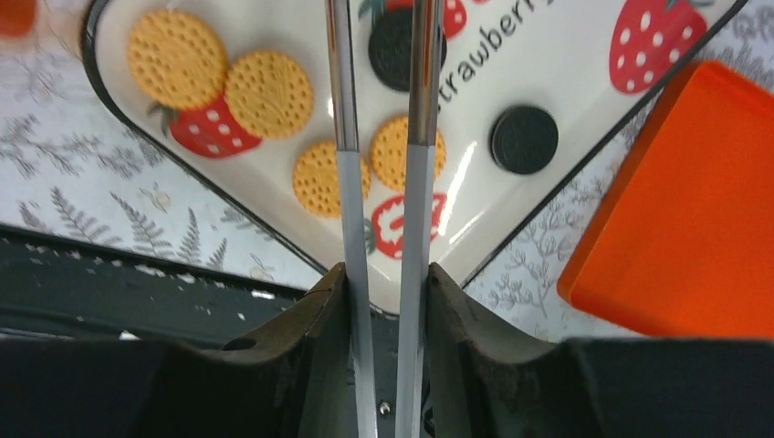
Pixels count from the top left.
sideways alignment to the tray at column 552, row 55 (centimetres; positive means left) = -10.6
lateral correction for the golden cookie at column 269, row 93 = left
forward gap from the jaw tips along the gripper's axis to the tray at column 552, row 55 (centimetres) = 16.6
the golden cookie at column 269, row 93 forward distance from tips along the gripper's axis (centimetres) = 11.4
